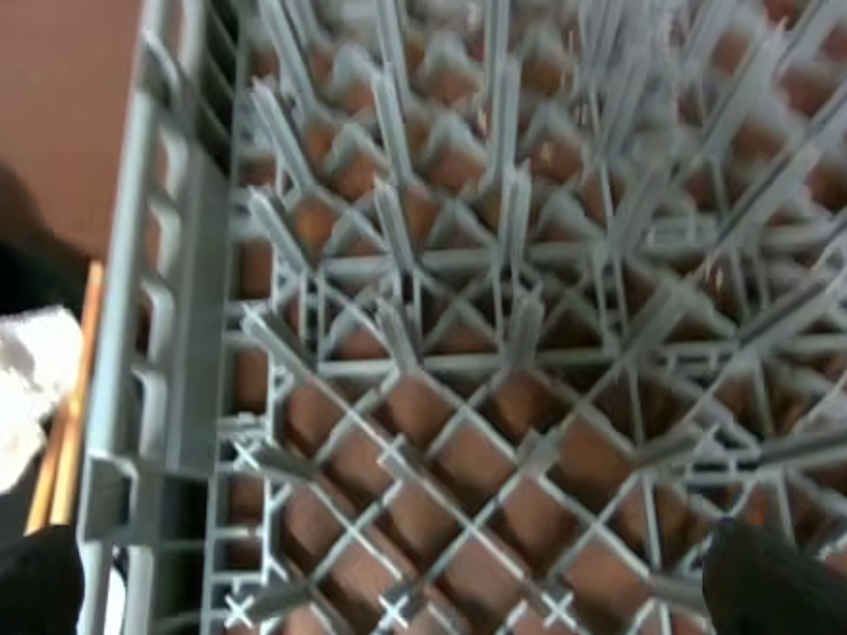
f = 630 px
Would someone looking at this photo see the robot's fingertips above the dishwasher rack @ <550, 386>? no
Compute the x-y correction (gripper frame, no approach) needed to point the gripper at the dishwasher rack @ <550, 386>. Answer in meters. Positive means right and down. [+0.076, +0.071]
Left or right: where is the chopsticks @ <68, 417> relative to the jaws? left
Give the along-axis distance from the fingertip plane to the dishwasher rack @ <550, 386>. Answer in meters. 0.192
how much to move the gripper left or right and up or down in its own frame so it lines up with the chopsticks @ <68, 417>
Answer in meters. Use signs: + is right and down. [-0.168, +0.099]
